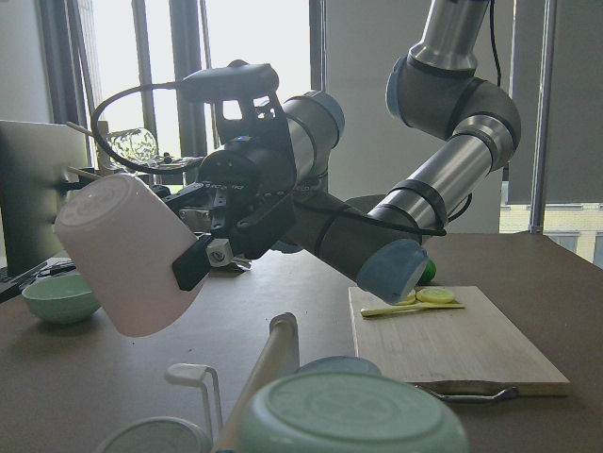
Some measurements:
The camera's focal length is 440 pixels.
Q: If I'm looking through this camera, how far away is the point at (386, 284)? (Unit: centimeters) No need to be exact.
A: 43 cm
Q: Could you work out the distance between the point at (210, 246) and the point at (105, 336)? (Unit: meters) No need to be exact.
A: 0.49 m
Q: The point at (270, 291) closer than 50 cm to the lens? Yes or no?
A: no
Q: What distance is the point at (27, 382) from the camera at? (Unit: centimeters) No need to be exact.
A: 56 cm
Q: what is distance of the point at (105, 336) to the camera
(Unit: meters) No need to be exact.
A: 0.68 m
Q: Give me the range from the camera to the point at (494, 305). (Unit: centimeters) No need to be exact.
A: 72 cm
